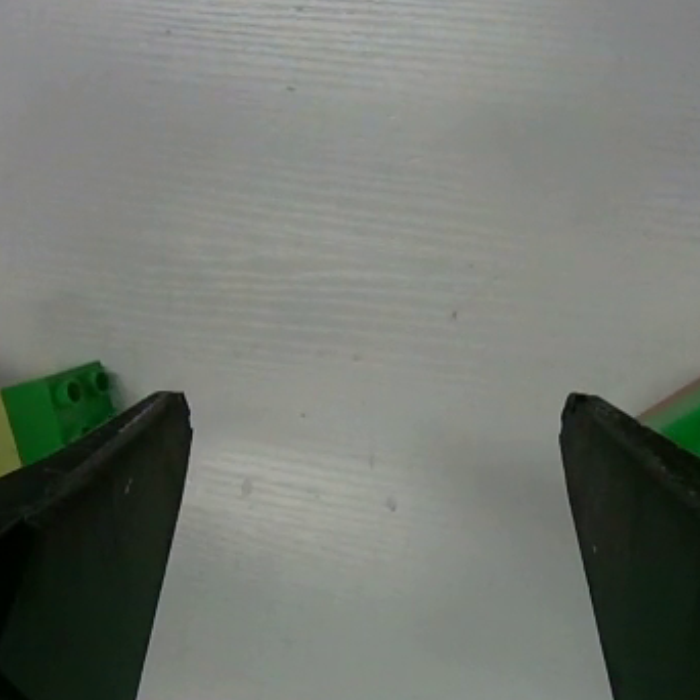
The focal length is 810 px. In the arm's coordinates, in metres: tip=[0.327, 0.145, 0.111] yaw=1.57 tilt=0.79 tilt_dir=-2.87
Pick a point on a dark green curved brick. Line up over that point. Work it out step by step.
Dark green curved brick: at (66, 404)
Going straight down, the gripper lands at: (471, 328)
Offset right in the picture ≈ -0.133 m
Offset up in the picture ≈ -0.026 m
Picture right, in the arm's axes = (cos(yaw), sin(yaw)) = (cos(1.57), sin(1.57)) = (0.001, 1.000)
Picture up, in the arm's axes = (-sin(yaw), cos(yaw)) = (-1.000, 0.001)
Move = offset right · picture right + offset up · picture up = -0.133 · (0.001, 1.000) + (-0.026) · (-1.000, 0.001) = (0.026, -0.133) m
Target = tip + move = (0.327, 0.145) + (0.026, -0.133) = (0.353, 0.012) m
Length of the move = √(0.026² + (-0.133)²) = 0.136 m
Lined up before moving (within 0.02 m)? 0.136 ≥ 0.02, so no
